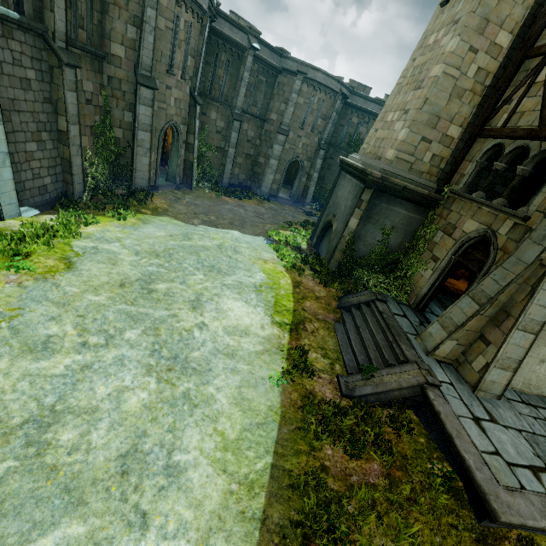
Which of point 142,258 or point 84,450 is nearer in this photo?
point 84,450

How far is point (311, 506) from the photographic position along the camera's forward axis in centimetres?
478

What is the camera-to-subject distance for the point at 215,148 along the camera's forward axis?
20.9m

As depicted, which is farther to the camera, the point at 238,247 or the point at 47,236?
the point at 238,247

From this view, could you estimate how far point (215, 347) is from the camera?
725 centimetres

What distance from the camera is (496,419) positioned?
668 cm

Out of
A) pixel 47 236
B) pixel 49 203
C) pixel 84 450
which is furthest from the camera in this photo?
pixel 49 203

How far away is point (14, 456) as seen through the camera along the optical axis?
414cm

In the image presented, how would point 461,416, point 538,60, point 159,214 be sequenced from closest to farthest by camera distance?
point 461,416
point 538,60
point 159,214

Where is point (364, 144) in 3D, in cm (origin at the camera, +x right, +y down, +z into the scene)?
(467, -654, 1391)

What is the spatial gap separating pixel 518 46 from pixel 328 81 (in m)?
15.0

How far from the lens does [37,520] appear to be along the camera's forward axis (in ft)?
12.1

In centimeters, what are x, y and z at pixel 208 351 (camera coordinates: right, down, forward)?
(-166, 204, 705)

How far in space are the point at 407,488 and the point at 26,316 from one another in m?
8.59

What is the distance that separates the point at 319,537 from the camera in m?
4.52

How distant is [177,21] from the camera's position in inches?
534

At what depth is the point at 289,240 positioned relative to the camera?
15.5 meters

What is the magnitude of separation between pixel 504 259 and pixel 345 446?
6.43 meters

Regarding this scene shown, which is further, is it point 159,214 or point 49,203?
point 159,214

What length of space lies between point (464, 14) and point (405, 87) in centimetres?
269

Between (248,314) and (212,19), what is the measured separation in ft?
58.6

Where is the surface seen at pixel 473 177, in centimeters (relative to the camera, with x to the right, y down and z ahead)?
(719, -344, 977)

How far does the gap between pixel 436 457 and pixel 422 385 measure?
1.57m
